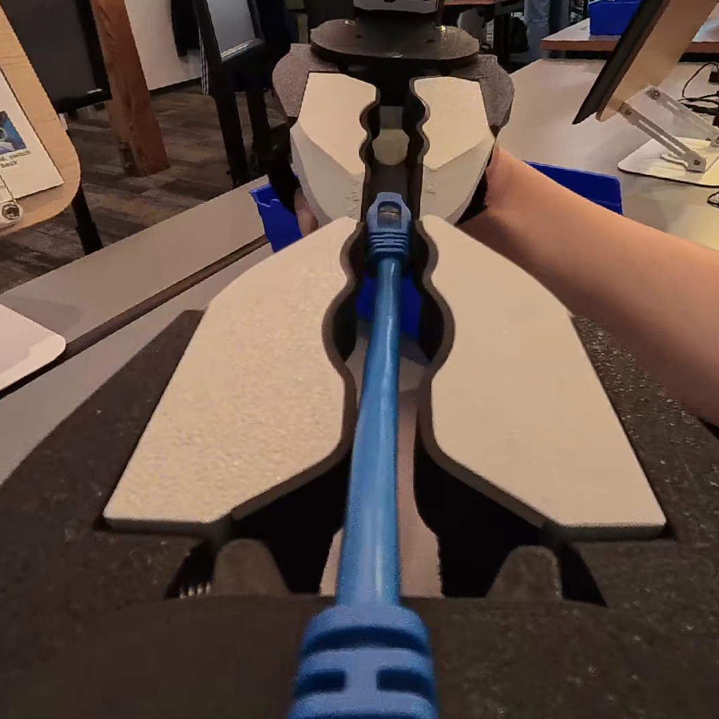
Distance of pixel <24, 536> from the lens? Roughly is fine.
About 7 cm.
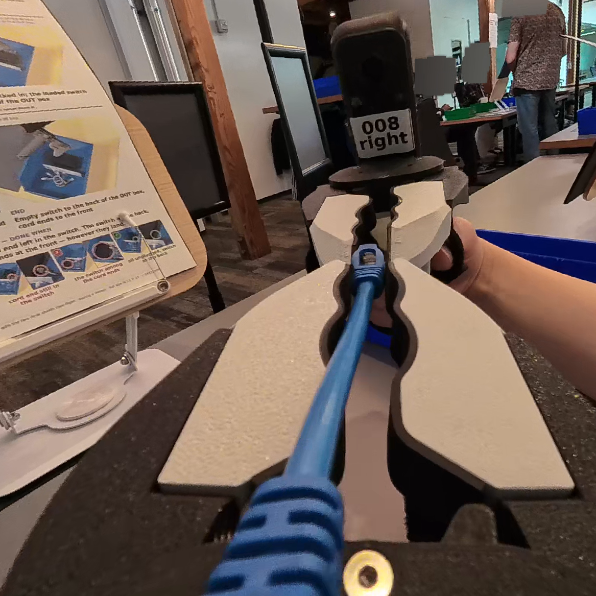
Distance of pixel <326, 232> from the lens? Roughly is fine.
About 18 cm.
